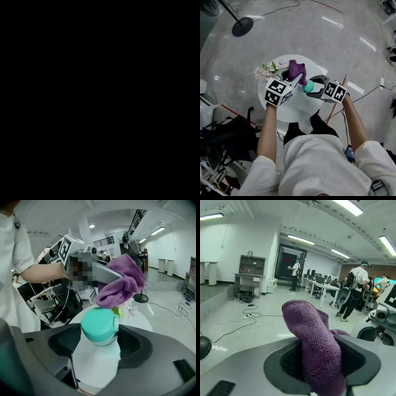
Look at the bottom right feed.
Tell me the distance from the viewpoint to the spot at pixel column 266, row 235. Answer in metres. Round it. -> 2.40 m
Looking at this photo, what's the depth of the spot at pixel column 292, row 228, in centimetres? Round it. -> 292 cm
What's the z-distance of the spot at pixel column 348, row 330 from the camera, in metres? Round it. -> 1.53 m
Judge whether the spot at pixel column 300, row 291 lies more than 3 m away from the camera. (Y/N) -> Y
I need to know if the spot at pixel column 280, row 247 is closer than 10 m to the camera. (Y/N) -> Y
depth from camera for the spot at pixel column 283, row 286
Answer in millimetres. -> 4935 mm
